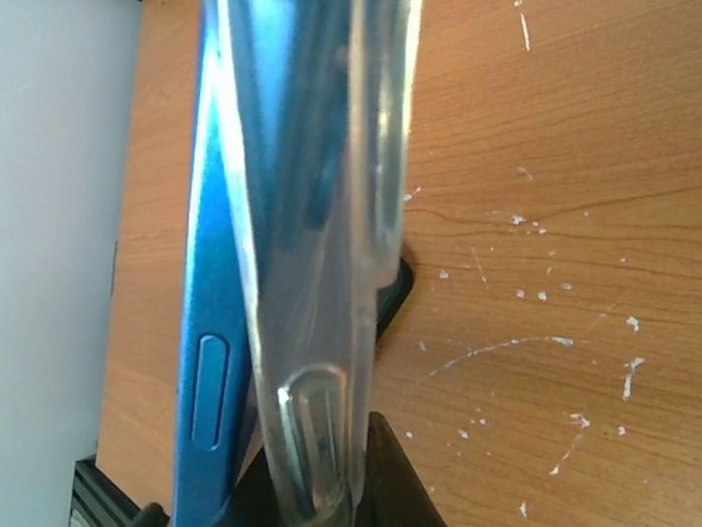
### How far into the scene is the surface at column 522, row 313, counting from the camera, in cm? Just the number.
29.6

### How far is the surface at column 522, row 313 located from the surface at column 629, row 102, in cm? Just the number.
11.6

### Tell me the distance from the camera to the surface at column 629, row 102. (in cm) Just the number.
26.3

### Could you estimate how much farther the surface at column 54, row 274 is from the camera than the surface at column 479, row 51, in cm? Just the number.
44.3

